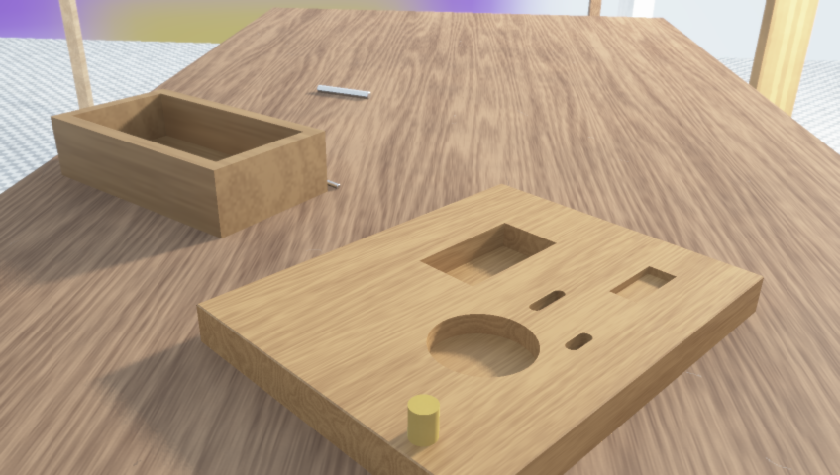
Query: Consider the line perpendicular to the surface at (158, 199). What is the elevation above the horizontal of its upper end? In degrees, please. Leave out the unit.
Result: 0
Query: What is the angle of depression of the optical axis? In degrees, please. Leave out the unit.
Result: 26
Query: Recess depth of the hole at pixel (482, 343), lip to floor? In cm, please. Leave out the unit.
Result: 0.9
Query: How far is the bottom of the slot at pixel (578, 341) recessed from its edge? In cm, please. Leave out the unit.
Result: 0.5
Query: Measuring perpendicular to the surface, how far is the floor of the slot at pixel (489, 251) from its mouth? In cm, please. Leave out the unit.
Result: 1.3
